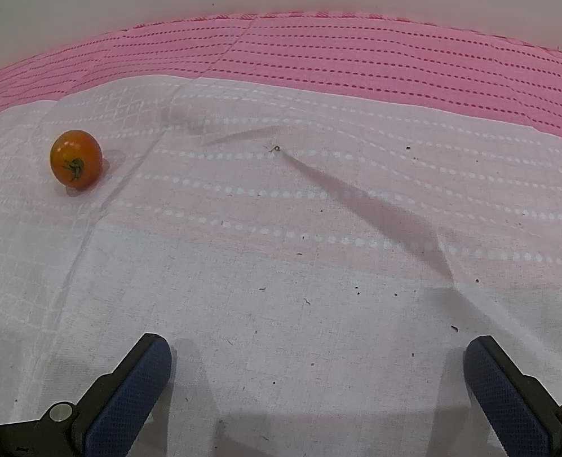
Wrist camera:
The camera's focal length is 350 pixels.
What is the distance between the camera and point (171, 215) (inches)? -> 5.6
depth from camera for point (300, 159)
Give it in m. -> 0.151
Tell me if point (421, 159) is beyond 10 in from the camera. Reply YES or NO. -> NO
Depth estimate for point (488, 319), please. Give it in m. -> 0.102
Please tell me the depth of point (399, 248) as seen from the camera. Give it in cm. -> 12.3
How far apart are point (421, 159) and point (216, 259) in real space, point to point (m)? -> 0.107
